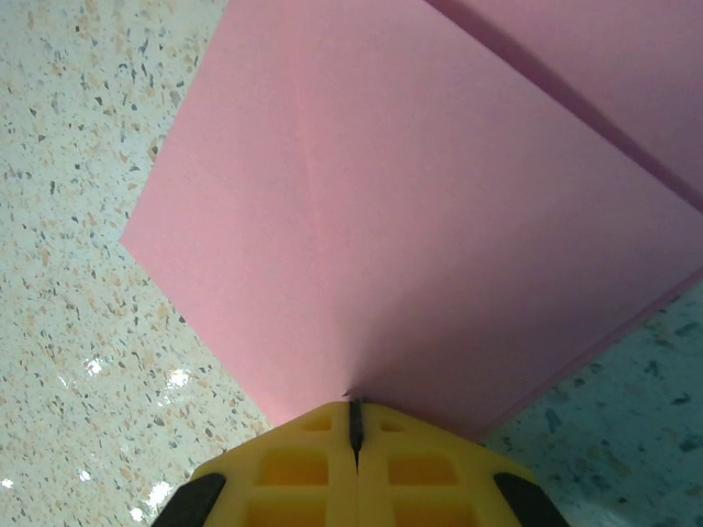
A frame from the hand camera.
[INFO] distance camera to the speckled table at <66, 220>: 12.8 centimetres
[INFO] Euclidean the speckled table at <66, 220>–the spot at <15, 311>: 5.3 centimetres
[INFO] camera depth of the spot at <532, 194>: 6.8 centimetres
